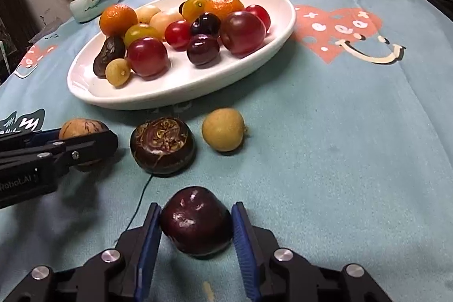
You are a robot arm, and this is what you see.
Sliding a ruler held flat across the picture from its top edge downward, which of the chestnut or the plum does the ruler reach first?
The chestnut
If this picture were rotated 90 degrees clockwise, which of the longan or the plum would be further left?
The plum
